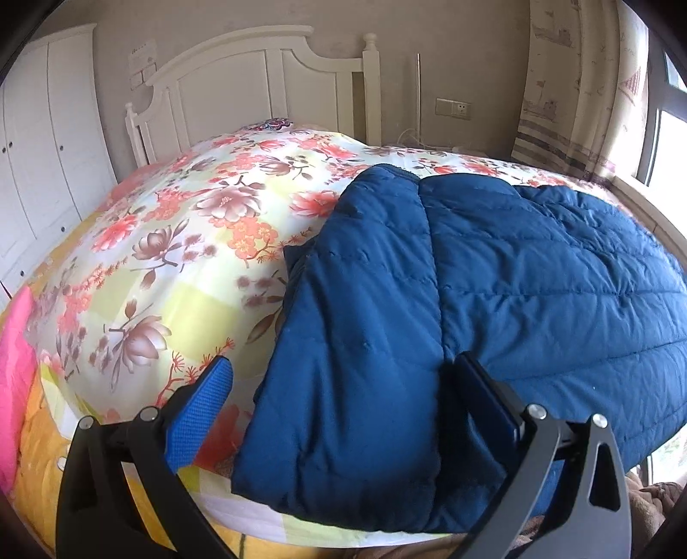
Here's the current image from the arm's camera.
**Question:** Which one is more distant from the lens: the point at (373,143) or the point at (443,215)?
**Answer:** The point at (373,143)

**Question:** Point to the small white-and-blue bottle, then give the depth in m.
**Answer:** Not in view

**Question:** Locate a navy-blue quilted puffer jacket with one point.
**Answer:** (494,293)

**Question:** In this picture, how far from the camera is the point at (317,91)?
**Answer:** 0.972 m

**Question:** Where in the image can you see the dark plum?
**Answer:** No dark plum in view

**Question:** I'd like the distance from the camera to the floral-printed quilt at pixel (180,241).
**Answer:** 0.219 m

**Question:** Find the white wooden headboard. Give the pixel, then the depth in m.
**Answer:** (241,82), 0.943 m

